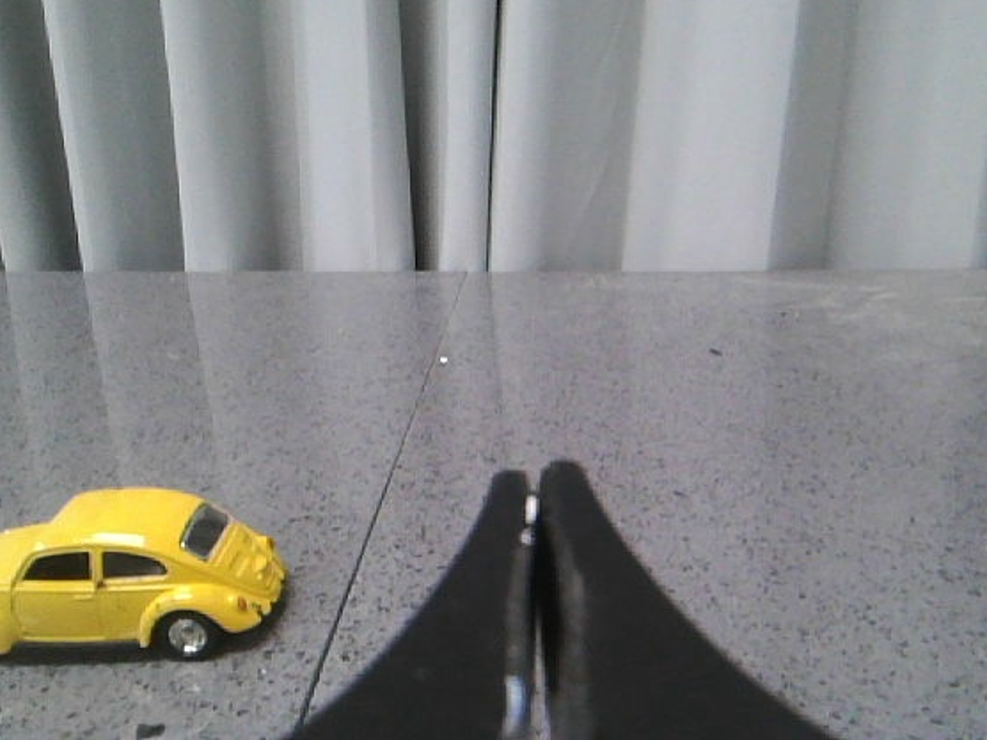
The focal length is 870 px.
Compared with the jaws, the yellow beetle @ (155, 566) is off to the left.
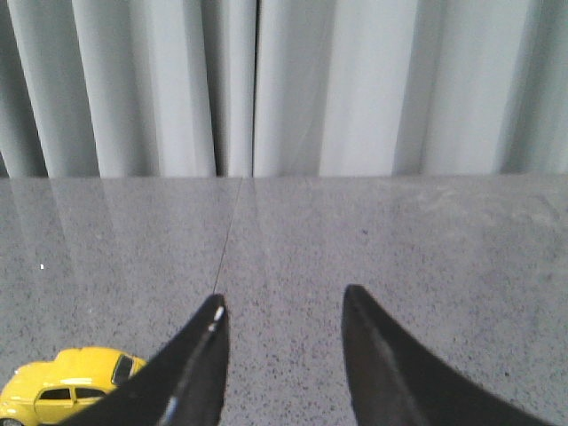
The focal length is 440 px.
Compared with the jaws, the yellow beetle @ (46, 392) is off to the left.
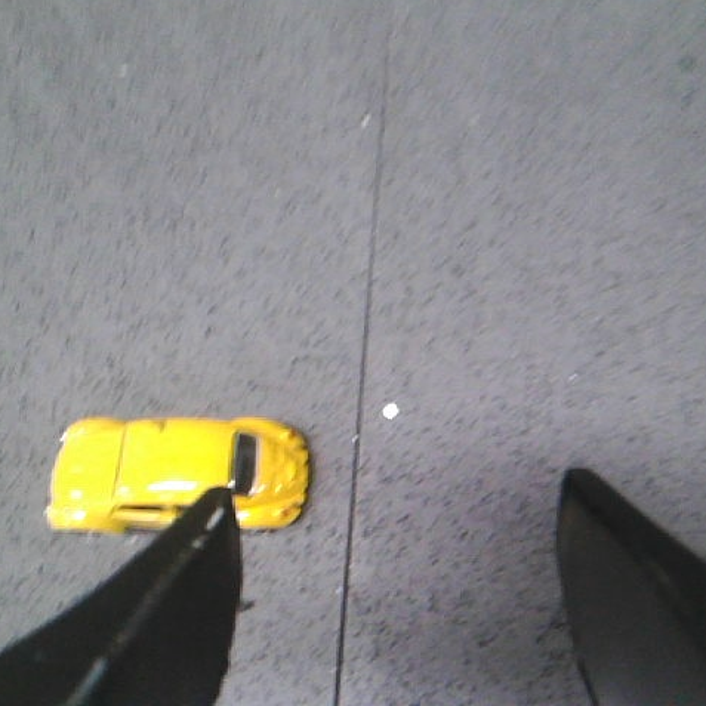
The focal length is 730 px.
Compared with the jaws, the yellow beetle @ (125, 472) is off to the left.
